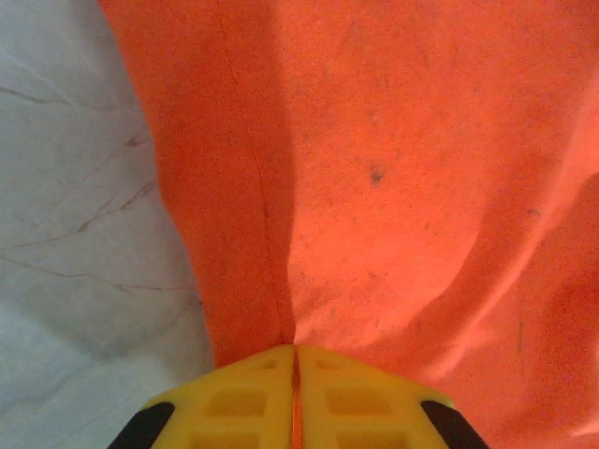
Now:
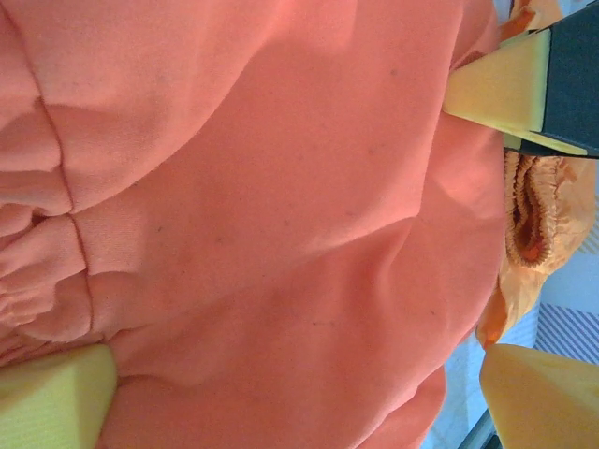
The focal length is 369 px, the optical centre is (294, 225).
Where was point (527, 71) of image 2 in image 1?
out of view
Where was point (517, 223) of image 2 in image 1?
out of view
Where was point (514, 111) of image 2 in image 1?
out of view
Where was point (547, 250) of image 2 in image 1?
out of view
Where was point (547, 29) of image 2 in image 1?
out of view
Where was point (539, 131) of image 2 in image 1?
out of view
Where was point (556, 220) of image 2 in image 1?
out of view
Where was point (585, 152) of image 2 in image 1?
out of view
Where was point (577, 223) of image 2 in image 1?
out of view
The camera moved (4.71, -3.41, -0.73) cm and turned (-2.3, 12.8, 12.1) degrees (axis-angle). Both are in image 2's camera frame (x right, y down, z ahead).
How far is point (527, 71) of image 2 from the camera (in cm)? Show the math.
Match in image 1: out of view, so can't triangulate
Depth by eye ≈ 13.2 cm
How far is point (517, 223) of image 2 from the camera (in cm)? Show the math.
Match in image 1: out of view, so can't triangulate
Depth by eye ≈ 35.0 cm
